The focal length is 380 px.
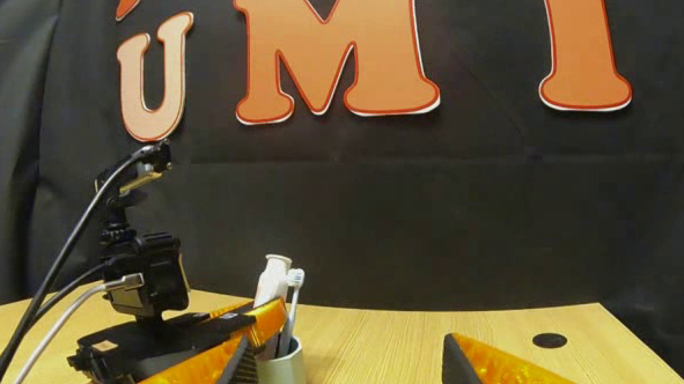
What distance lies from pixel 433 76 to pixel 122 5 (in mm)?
863

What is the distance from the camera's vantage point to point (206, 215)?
713 millimetres

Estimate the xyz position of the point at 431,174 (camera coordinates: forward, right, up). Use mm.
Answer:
(549, 135, 30)

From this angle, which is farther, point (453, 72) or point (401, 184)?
point (401, 184)

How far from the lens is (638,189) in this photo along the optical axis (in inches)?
17.05

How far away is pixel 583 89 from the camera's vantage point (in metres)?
0.436

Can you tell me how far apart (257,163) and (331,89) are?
0.663 feet

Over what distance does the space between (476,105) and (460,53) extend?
9.2 cm

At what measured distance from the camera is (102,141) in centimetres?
76.7

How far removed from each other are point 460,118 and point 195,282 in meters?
0.655

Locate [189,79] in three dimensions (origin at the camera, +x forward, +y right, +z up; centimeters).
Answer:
(67.7, -31.2, 26.0)

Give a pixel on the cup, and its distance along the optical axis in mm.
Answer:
(278, 382), 303 mm

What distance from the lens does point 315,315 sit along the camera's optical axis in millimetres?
612

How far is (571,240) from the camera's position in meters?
0.490

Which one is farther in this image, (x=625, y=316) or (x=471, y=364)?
(x=625, y=316)

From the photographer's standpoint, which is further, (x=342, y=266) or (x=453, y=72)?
(x=342, y=266)

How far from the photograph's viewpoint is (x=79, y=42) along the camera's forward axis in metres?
0.732

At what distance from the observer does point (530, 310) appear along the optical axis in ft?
1.713
